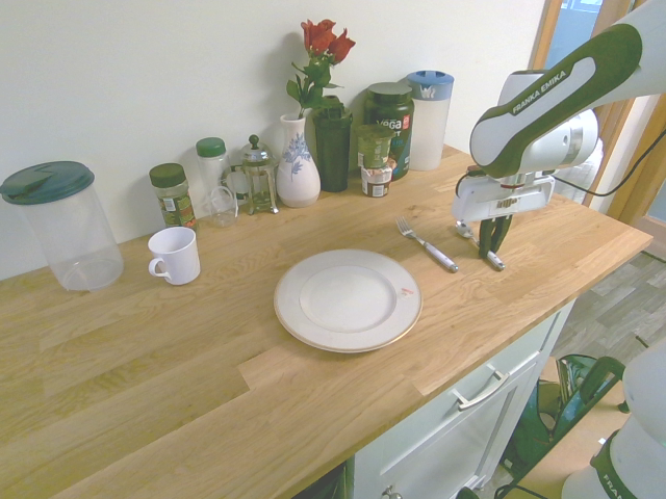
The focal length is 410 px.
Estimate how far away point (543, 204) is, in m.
0.780
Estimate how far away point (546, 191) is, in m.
0.763
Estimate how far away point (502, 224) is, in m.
0.786
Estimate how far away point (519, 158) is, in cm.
55.7
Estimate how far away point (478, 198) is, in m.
0.727
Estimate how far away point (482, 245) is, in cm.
81.9
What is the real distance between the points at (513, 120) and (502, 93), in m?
0.155
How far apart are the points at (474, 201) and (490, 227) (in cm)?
8.7
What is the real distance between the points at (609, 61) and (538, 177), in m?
0.321
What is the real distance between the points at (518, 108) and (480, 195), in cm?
22.4
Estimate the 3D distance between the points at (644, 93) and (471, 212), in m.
0.334
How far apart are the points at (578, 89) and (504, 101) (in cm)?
21.6
